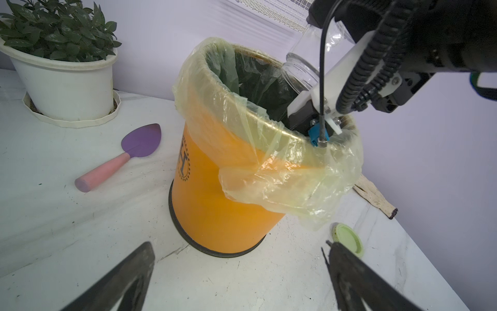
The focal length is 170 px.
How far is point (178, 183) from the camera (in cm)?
28.1
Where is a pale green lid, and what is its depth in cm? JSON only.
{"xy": [344, 235], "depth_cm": 45.2}
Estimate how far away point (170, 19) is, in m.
0.454
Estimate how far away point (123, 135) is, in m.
0.406
